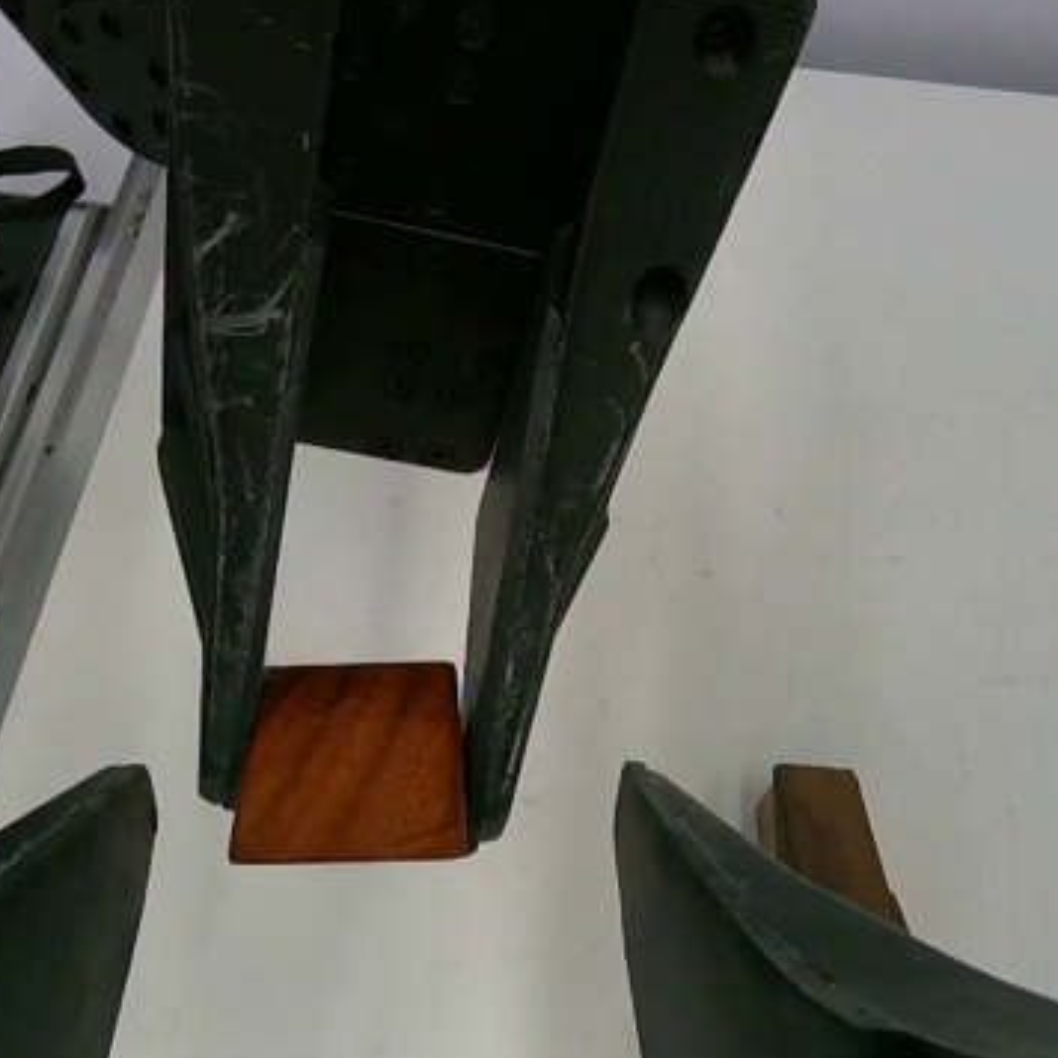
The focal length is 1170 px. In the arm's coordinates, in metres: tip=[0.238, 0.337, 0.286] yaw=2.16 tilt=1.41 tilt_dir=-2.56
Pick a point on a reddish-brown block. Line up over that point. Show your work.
Reddish-brown block: pixel (349, 765)
Going straight down, the gripper lands at: (382, 808)
Offset right in the image ~ -0.004 m
Offset up in the image ~ 0.008 m
Image right, in the arm's axes = (cos(yaw), sin(yaw)) = (cos(2.16), sin(2.16)) = (-0.556, 0.831)
Image up, in the arm's axes = (-sin(yaw), cos(yaw)) = (-0.831, -0.556)
Move = offset right * image right + offset up * image up = -0.004 * (-0.556, 0.831) + 0.008 * (-0.831, -0.556) = (-0.004, -0.008) m
Target = tip + move = (0.238, 0.337) + (-0.004, -0.008) = (0.234, 0.329) m
Distance to move = sqrt((-0.004)**2 + (-0.008)**2) = 0.009 m
Lined up before the move (within 0.02 m)? 0.009 < 0.02, so yes
